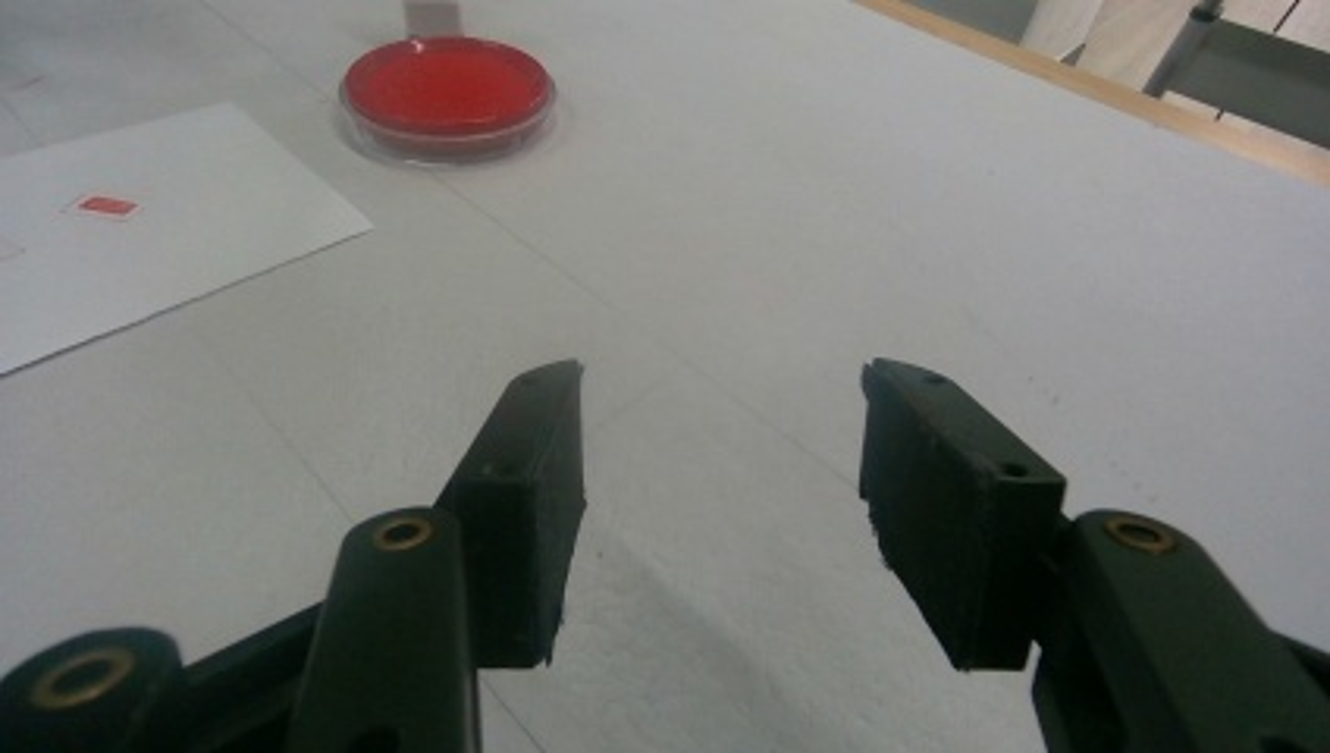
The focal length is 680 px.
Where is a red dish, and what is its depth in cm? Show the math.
Location: (450, 95)
Opposite edges: (343, 98), (553, 98)
Span in the image = 553 - 343 = 210 px
Real span ≈ 7.5 cm
Distance = focal length · real span / span in the image = 680 · 7.5 / 210 = 24.3 cm
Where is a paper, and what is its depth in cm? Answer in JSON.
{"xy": [155, 211], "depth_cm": 21.2}
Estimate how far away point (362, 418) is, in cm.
16.8
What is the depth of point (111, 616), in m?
0.13
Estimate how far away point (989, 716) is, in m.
0.14
